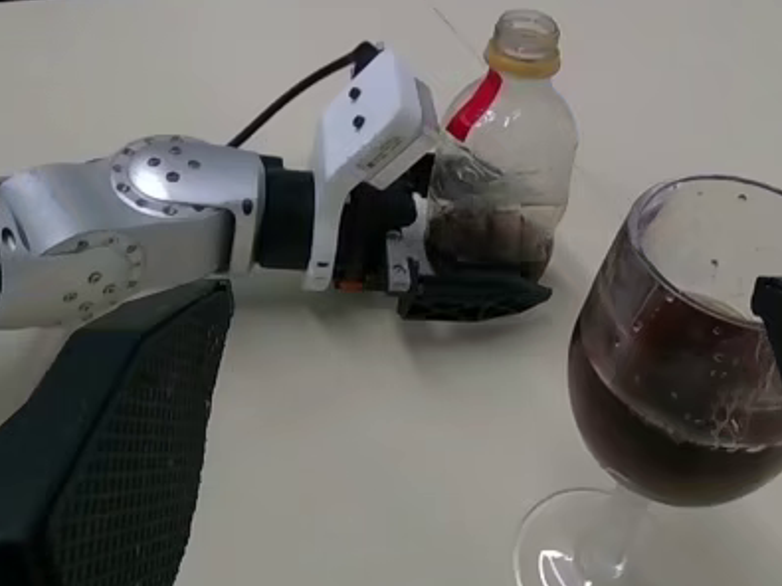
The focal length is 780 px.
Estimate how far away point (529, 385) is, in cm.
37.4
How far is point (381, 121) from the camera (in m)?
0.33
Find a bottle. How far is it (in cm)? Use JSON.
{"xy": [507, 141], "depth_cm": 34.9}
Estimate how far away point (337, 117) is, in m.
0.35
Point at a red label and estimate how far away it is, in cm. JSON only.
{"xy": [462, 121], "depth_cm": 35.3}
